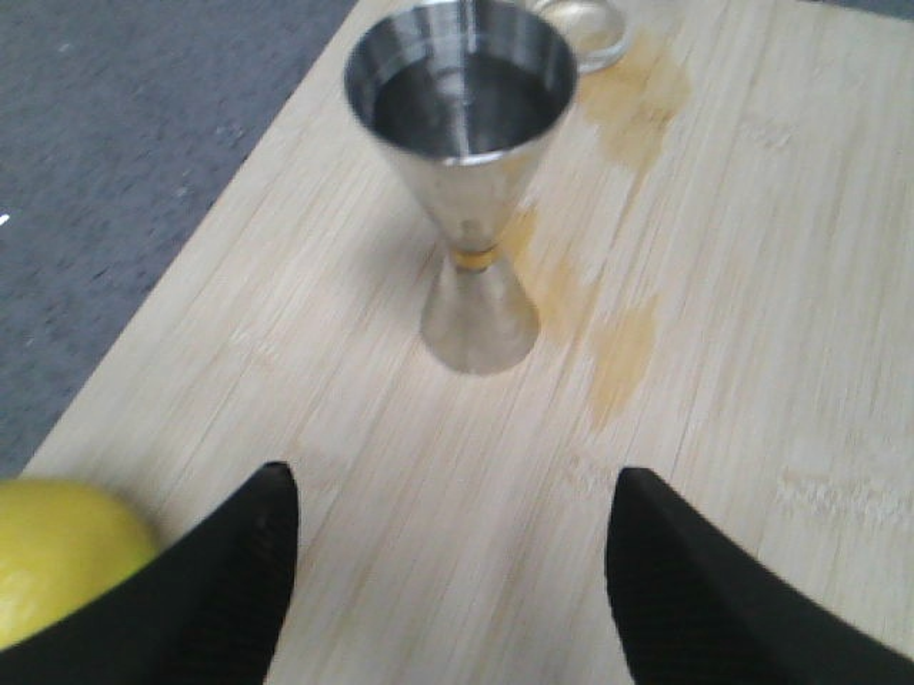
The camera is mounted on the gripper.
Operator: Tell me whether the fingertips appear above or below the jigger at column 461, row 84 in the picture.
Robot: below
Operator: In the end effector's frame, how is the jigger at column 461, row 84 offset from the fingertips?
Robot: right: 2 millimeters, up: 64 millimeters, forward: 69 millimeters
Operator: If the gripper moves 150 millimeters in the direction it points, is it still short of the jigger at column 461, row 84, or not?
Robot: no
